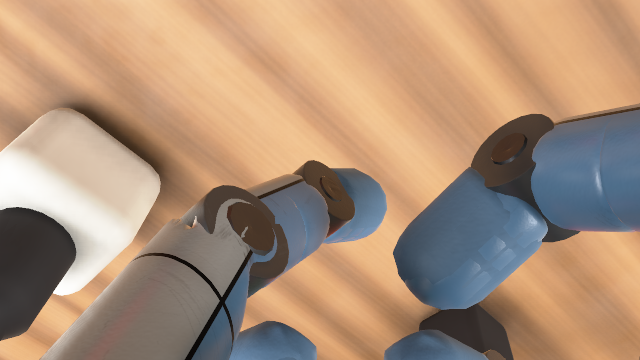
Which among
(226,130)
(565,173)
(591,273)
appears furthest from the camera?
(591,273)

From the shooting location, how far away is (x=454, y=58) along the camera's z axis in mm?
310

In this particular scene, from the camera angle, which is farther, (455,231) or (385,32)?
(385,32)

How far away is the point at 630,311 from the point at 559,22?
0.833 ft

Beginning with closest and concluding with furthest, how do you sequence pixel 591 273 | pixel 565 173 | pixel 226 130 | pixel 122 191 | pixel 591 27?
pixel 565 173 < pixel 591 27 < pixel 122 191 < pixel 226 130 < pixel 591 273

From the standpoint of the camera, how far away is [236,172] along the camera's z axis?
0.368 metres

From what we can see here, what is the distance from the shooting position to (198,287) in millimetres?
67

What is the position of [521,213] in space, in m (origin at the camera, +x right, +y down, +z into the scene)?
(0.033, 0.005, 0.084)

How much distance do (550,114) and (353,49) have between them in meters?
0.130

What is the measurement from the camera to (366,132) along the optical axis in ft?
1.124

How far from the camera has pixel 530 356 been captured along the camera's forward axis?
0.453 m

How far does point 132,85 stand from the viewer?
0.337m

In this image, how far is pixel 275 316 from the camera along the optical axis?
45.0 centimetres

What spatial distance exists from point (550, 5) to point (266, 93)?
0.568 ft

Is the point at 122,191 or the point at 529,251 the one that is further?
the point at 122,191

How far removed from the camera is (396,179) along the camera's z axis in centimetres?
36.1

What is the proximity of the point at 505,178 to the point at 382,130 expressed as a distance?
10.22 inches

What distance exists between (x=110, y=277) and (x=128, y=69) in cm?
19.4

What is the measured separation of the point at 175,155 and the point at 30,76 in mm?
104

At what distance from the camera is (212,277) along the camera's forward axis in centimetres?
7.0

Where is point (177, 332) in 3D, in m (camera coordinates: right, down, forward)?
(-0.017, 0.018, 0.060)

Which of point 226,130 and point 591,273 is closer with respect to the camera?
point 226,130

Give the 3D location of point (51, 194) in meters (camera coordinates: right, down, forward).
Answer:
(-0.152, 0.008, 0.294)
